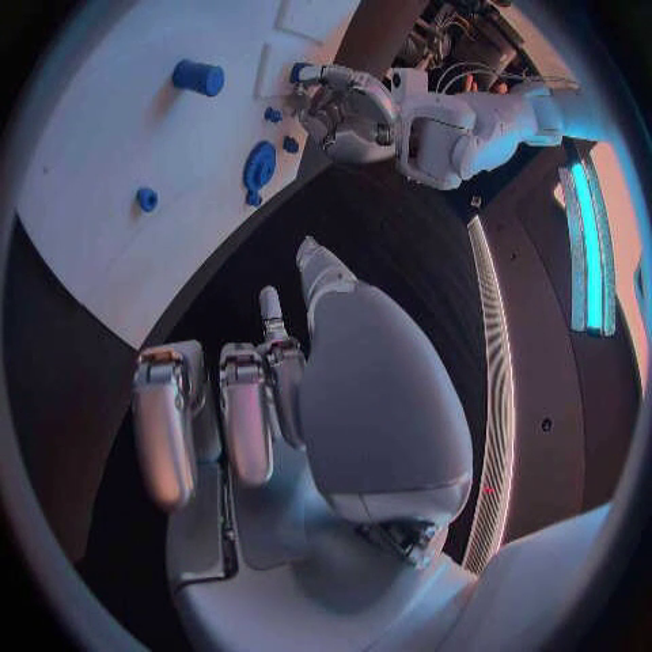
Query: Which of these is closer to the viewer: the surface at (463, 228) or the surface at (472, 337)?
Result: The nearer one is the surface at (472, 337).
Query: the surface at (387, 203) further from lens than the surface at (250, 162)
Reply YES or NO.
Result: YES
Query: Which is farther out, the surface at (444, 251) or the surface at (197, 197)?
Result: It's the surface at (444, 251).
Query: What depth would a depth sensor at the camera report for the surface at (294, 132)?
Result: Around 0.237 m.
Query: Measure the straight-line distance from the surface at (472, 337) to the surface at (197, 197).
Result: I'd say 1.648 m.
